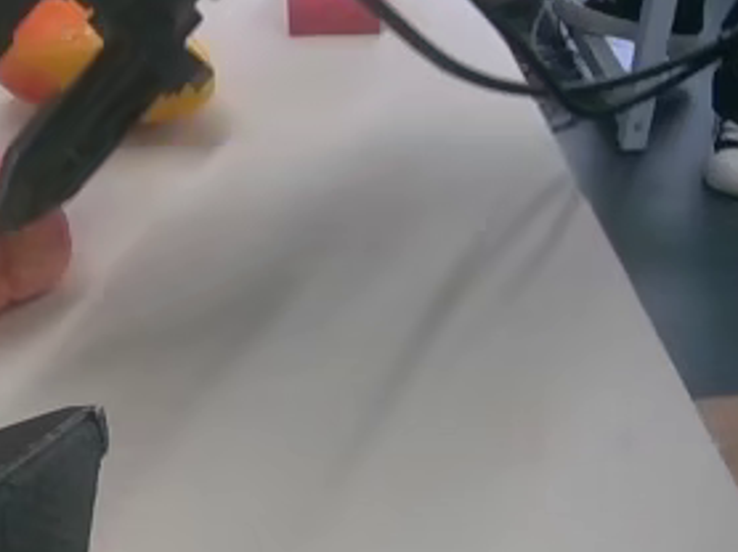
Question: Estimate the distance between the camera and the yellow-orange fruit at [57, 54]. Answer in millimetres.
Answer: about 428 millimetres

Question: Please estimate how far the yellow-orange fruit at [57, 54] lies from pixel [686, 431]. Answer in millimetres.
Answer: about 282 millimetres

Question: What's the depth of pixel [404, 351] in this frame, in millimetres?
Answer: about 366 millimetres

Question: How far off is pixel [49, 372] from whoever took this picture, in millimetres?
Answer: about 358 millimetres

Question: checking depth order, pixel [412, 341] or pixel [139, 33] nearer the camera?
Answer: pixel [139, 33]

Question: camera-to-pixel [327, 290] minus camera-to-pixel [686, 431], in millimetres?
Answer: about 54 millimetres

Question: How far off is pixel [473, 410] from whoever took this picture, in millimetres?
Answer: about 345 millimetres

